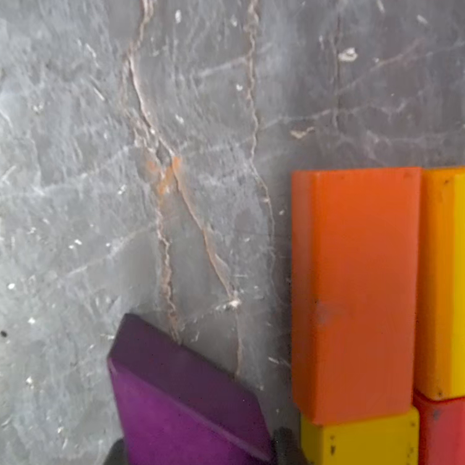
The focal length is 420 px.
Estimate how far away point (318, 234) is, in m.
0.10
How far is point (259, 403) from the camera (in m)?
0.12
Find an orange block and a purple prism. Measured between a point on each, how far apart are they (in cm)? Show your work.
Orange block: at (354, 209), depth ≈ 9.9 cm
Purple prism: at (193, 425), depth ≈ 8.4 cm
Gap in the image plane ≈ 5.7 cm
Depth gap = 9.9 − 8.4 = 1.5 cm
Total distance = √(gap in the image plane² + depth gap²) = √(5.7² + 1.5²) = 5.9 cm
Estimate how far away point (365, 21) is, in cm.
10.7
